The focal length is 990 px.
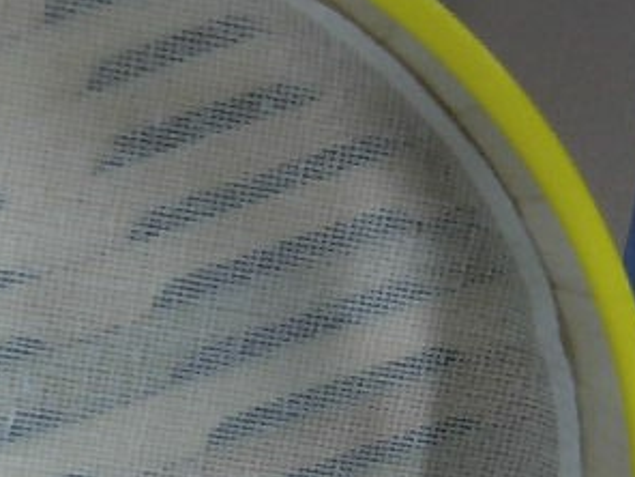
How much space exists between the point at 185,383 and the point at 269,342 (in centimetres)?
1.8

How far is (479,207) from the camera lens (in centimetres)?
18.5

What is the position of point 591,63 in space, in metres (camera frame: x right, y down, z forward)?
(0.057, -0.036, 0.215)

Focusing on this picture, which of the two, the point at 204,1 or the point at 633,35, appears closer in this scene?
the point at 204,1

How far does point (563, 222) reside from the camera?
0.510ft

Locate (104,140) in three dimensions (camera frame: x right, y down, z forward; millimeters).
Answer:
(-39, -18, 183)

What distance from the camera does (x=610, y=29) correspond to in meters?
0.215

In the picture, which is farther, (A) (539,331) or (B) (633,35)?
(B) (633,35)

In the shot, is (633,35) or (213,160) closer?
(213,160)

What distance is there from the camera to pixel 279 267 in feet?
0.613

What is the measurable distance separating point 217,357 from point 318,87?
0.176 ft

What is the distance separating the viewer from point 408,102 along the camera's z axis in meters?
0.183

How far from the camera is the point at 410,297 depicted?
0.189m

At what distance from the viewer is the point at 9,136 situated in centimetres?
18.1

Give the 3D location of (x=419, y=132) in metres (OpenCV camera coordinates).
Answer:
(0.018, -0.019, 0.184)

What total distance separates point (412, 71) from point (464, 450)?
0.237 ft

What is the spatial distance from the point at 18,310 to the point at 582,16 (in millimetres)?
130

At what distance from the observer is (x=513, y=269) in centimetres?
18.5

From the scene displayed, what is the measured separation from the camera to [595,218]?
15.5 cm
